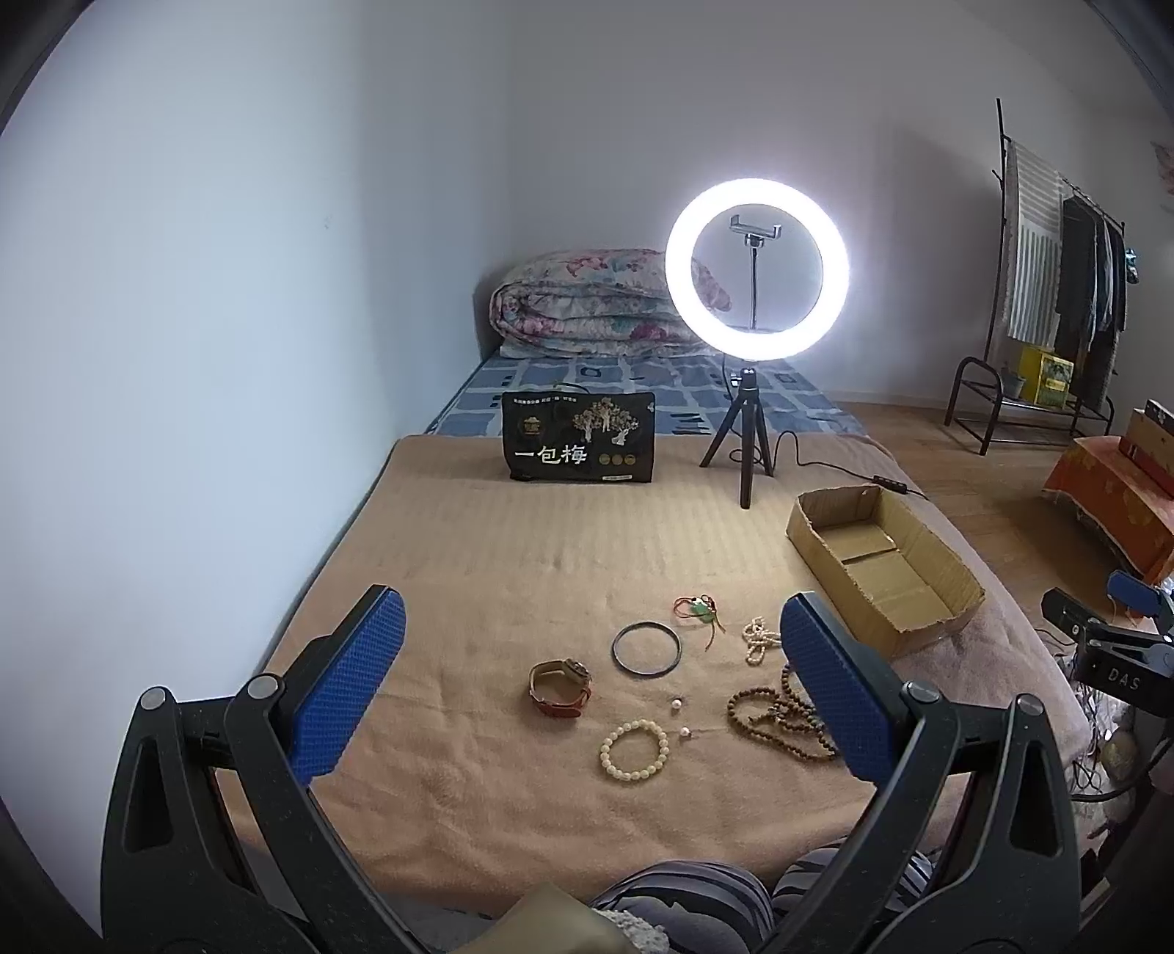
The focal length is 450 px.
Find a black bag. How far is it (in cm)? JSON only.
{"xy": [556, 435], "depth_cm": 69.8}
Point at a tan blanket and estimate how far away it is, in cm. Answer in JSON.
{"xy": [462, 796], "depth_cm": 28.9}
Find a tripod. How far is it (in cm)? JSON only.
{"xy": [748, 405], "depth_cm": 64.9}
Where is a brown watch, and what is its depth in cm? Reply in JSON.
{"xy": [572, 671], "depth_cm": 39.5}
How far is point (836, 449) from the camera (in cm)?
80.9
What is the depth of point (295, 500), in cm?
49.6
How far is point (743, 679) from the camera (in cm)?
39.3
